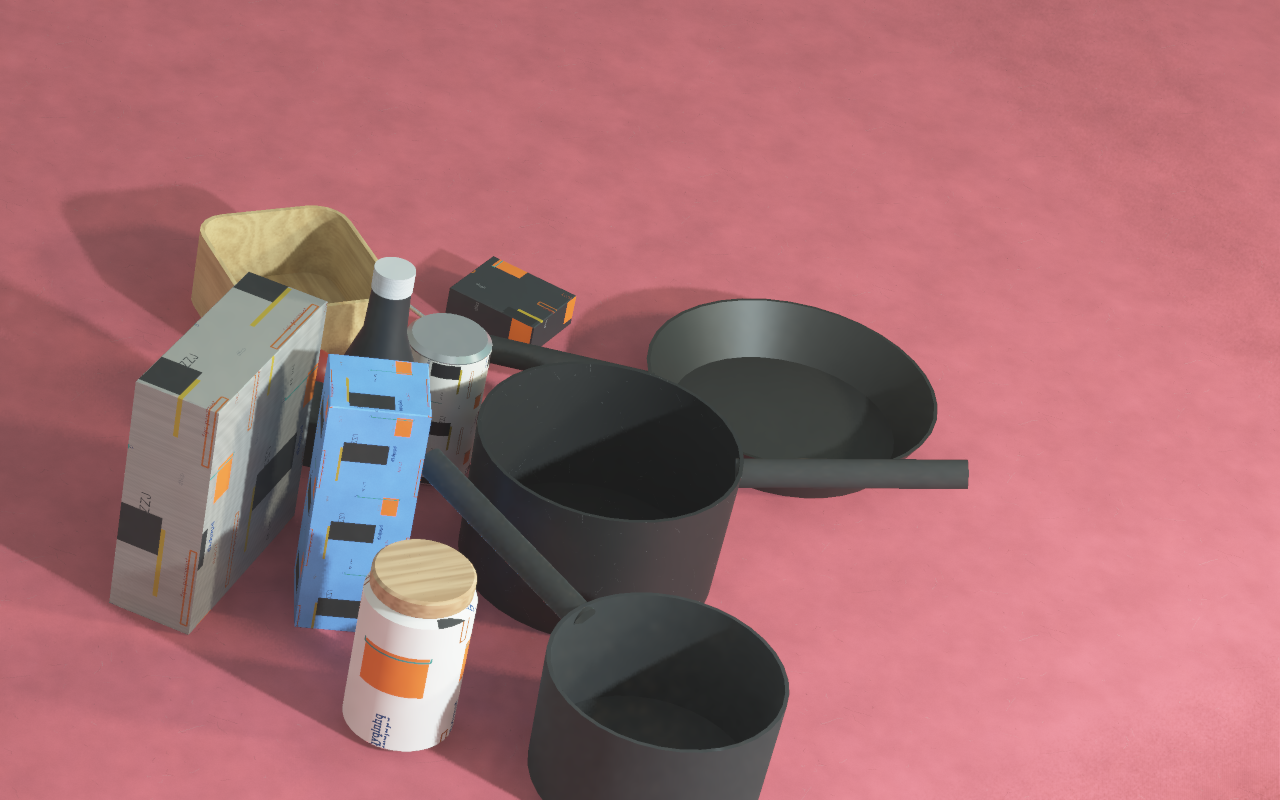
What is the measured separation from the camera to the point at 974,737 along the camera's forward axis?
2.49 meters

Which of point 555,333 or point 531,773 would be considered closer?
point 531,773

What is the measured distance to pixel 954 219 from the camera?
310.2 centimetres

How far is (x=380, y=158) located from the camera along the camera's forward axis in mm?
3006

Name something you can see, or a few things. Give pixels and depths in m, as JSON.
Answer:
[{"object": "pan", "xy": [784, 381], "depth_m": 2.825}, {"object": "pot", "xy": [636, 682], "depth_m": 2.447}]

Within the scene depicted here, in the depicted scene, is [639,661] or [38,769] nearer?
[38,769]

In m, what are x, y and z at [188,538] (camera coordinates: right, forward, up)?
(-0.315, 2.380, -0.097)

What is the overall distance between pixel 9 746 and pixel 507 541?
0.37 metres

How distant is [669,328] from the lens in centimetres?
278.9

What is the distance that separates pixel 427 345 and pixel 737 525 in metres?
0.29

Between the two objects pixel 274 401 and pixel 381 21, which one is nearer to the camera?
pixel 274 401

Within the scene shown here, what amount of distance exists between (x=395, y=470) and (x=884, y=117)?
3.272 feet

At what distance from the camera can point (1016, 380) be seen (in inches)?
114.13

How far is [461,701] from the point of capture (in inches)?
95.27

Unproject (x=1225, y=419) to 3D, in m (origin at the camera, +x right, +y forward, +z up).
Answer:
(0.500, 2.909, -0.017)

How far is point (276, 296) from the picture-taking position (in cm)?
244.3

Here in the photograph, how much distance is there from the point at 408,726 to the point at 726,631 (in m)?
0.24

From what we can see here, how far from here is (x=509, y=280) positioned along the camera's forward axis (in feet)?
9.28
